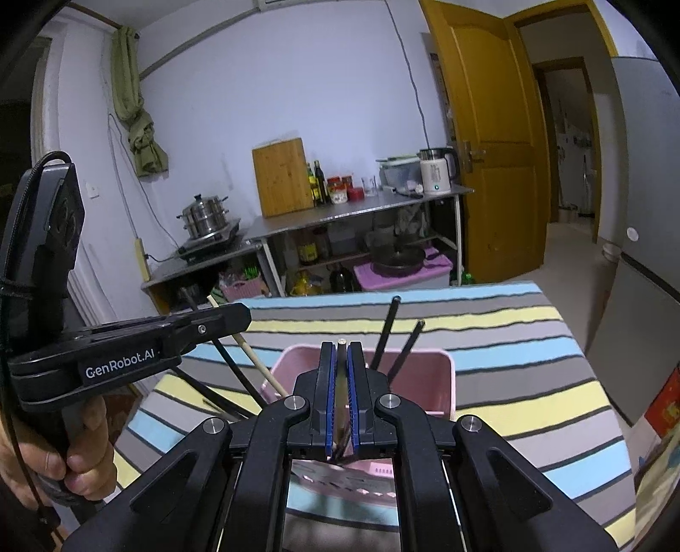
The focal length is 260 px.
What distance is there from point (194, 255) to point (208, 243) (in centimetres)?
9.8

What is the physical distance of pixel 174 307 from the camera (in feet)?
4.316

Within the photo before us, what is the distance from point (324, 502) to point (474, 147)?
1597mm

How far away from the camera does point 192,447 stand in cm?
5.4

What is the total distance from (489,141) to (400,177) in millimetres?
610

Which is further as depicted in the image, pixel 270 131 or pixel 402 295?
pixel 270 131

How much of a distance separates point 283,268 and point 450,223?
3.380ft

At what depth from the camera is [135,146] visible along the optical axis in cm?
105.7

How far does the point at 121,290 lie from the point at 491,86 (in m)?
2.311

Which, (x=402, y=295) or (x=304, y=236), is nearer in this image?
(x=402, y=295)

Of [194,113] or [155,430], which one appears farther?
[194,113]

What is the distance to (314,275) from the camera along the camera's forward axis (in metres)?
1.665

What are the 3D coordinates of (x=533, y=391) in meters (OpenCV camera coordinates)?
(0.247, 0.134, 0.242)

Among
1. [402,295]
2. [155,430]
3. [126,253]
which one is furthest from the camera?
[126,253]

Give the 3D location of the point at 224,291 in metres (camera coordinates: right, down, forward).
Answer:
(-0.574, 0.028, 1.241)

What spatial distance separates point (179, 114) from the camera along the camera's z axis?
1.160 meters

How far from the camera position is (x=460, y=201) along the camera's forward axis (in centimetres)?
126.1

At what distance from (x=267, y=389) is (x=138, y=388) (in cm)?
137.6

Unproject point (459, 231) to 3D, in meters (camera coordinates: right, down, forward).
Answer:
(0.657, -0.295, 1.291)

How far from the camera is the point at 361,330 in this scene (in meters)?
0.451

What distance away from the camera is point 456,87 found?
1.016 meters

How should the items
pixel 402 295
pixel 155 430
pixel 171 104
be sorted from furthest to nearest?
pixel 171 104 > pixel 402 295 > pixel 155 430

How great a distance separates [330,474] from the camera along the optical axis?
168 mm
